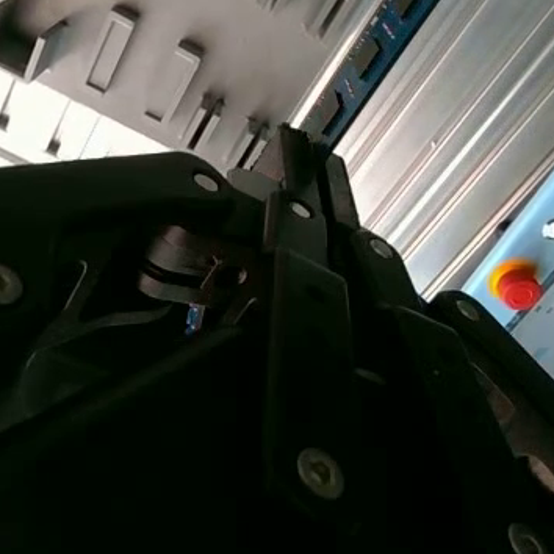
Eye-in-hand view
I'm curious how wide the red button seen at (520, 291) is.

1.1 in

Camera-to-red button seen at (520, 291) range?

17.4 in

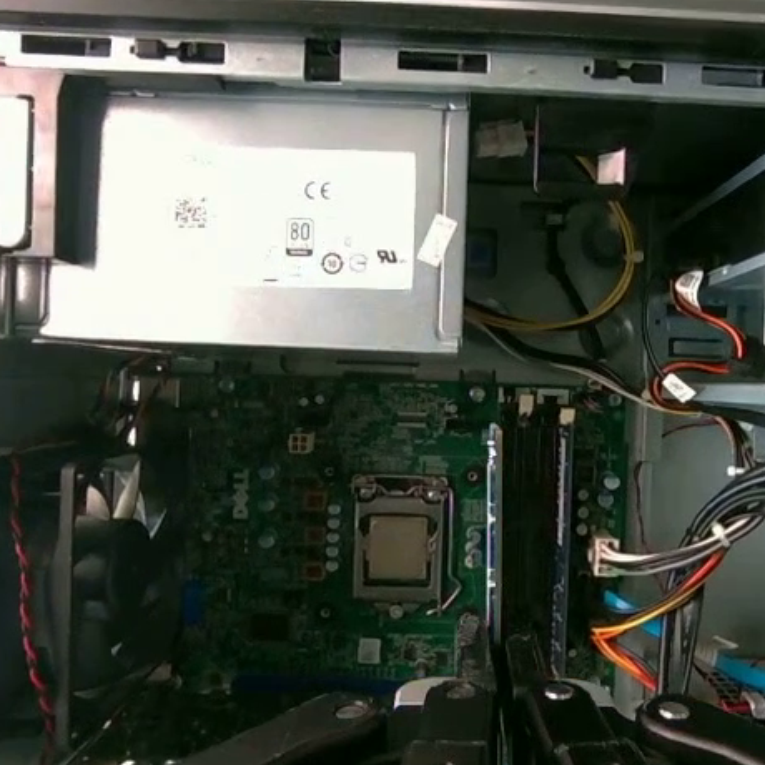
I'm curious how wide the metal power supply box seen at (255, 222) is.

3.0 in

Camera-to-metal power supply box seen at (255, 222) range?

8.0 in

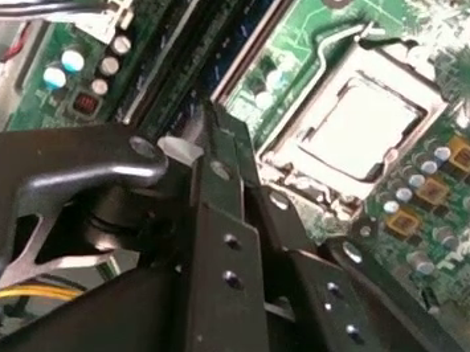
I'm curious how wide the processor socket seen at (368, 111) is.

2.2 in

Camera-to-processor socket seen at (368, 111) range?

7.7 in

